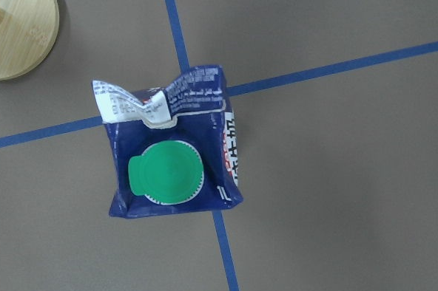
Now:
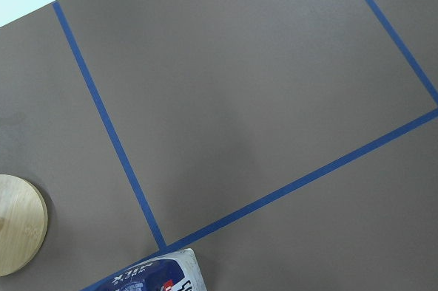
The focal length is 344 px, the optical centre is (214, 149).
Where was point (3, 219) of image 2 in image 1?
[3, 12]
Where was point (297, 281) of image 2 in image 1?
[330, 167]
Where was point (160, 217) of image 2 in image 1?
[194, 59]
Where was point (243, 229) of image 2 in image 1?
[286, 97]
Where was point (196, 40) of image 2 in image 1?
out of view
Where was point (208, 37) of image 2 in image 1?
out of view
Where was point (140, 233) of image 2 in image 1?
[168, 71]
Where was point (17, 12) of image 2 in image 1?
out of view
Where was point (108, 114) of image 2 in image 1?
out of view
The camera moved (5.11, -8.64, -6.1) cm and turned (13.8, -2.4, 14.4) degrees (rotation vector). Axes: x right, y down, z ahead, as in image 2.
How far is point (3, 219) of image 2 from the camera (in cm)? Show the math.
Match in image 1: (3, 12)
Lens distortion: small
With the camera's turn undone = (3, 12) rotated by (-13.8, 2.4, -14.4) degrees = (16, 152)
Parallax in y = 152 − 219 = -67 px
Pixels from centre = 152 − 149 = 3 px
Depth = (focal length × move down − pixels from centre × move ahead) / parallax = (344 × (-8.64) − 3 × (-6.1)) / (-67) = (-2972.16 − (-18.3)) / (-67) = -2953.86 / (-67) = 44.1 cm
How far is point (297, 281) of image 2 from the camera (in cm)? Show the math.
Match in image 1: (330, 167)
Lens distortion: small
With the camera's turn undone = (330, 167) rotated by (-13.8, 2.4, -14.4) degrees = (362, 219)
Parallax in x = 362 − 297 = 65 px
Pixels from centre = 362 − 214 = 148 px
Depth = (focal length × move right − pixels from centre × move ahead) / parallax = (344 × 5.11 − 148 × (-6.1)) / 65 = (1757.84 − (-902.8)) / 65 = 2660.64 / 65 = 40.9 cm
